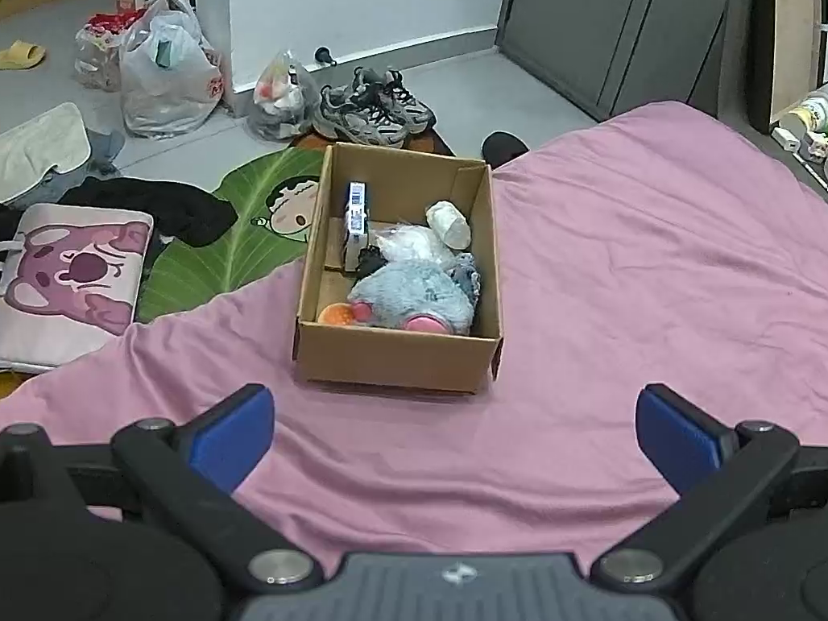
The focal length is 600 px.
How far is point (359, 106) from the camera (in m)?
1.382
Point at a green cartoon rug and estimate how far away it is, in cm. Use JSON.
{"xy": [272, 192], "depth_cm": 127.7}
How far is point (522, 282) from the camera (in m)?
0.597
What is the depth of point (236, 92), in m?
1.398
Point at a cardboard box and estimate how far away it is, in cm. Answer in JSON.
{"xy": [403, 181], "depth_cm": 57.4}
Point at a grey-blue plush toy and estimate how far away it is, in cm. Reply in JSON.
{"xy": [411, 294], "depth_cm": 46.0}
